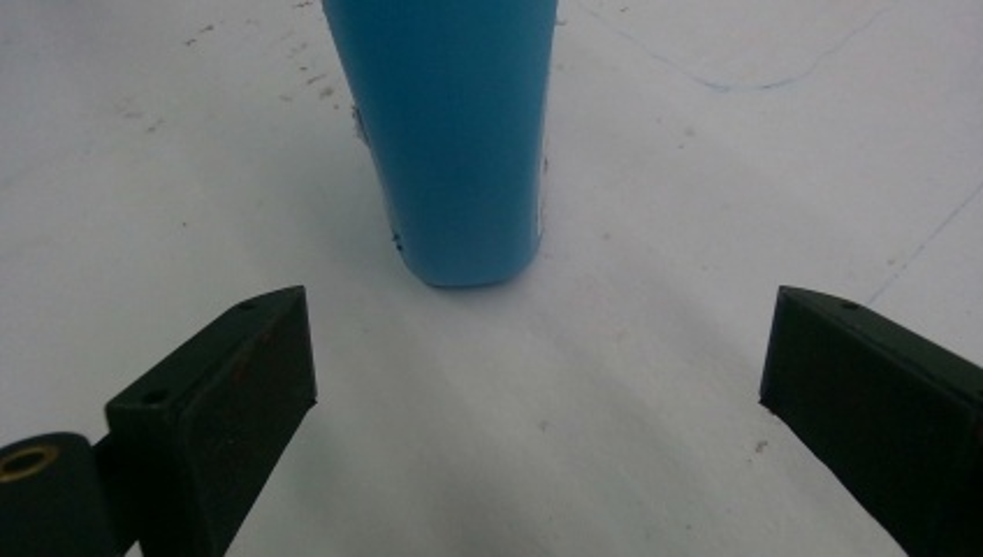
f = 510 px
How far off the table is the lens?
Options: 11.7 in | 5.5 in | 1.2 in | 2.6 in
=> 5.5 in
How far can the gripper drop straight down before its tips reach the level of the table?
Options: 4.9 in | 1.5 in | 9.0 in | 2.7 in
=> 1.5 in
